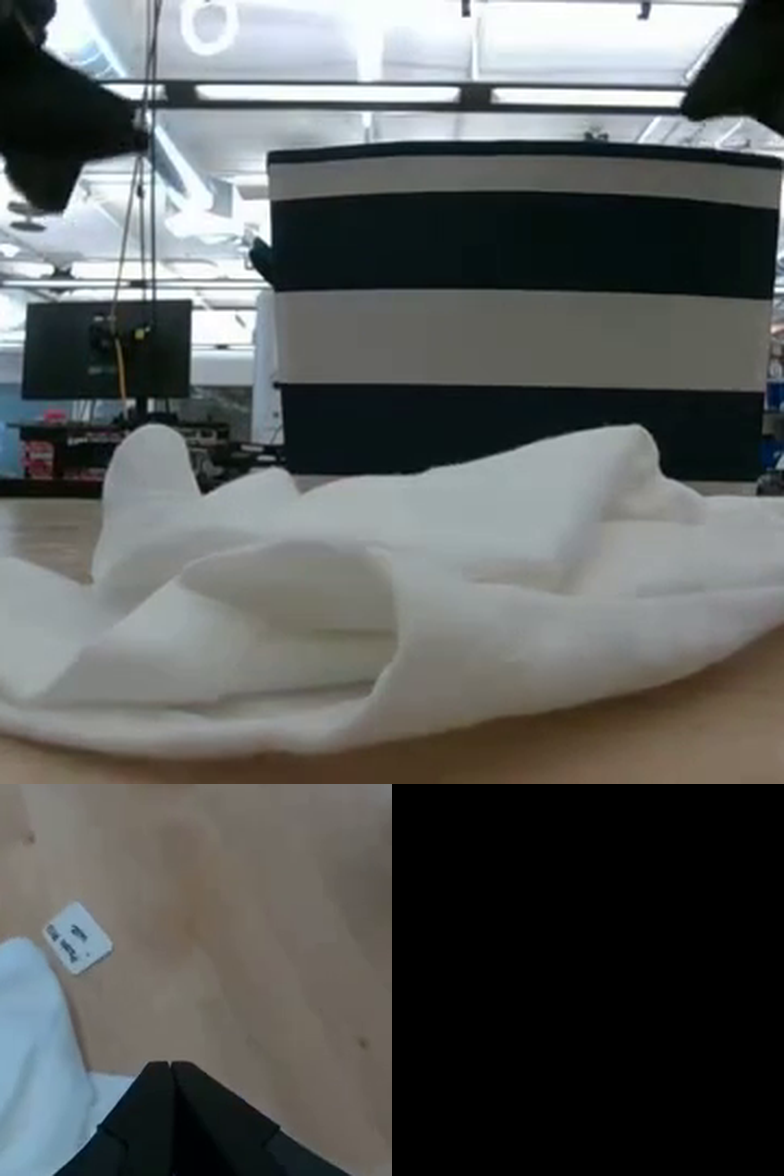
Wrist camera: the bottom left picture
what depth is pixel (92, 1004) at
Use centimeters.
approximately 34.1 cm
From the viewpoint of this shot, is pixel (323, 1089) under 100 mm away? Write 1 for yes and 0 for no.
0
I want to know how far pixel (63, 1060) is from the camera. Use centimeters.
approximately 29.8 cm
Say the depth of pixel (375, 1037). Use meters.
approximately 0.310 m
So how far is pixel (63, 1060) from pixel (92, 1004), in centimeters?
approximately 5.4 cm
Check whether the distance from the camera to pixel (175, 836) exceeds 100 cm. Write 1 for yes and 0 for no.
0
